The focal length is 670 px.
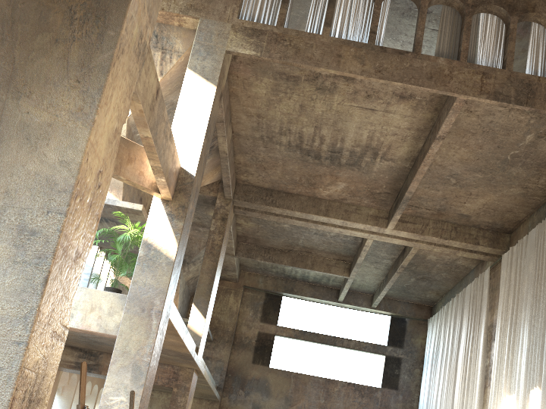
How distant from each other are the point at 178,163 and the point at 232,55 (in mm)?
3345

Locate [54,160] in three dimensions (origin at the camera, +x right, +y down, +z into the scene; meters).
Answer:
(-1.33, -0.26, 4.16)

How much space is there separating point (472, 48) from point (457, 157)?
3.15m

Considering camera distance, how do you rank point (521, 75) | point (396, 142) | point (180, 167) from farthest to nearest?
1. point (396, 142)
2. point (521, 75)
3. point (180, 167)

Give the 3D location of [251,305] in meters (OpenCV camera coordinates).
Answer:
(-0.91, 4.26, 27.85)

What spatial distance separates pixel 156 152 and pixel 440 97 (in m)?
6.50

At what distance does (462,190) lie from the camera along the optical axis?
56.4 feet

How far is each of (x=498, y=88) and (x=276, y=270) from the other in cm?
1583

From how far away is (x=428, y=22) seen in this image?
59.5ft

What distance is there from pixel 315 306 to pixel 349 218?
37509 millimetres

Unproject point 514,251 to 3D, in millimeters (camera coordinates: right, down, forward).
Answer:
(6630, 1293, 17993)

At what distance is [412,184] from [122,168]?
7842mm

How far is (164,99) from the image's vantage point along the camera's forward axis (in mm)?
14145

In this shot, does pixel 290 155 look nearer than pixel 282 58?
No

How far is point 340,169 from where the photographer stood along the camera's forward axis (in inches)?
688

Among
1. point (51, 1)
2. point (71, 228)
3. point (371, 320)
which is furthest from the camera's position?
point (371, 320)

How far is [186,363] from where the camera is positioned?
16665 mm

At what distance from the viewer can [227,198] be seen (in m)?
19.4

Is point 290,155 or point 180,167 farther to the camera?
point 290,155

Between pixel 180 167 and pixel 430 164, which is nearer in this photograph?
pixel 180 167

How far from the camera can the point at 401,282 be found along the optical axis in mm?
25348

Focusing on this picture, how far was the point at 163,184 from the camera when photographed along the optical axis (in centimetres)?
1085

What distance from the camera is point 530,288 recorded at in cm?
1618
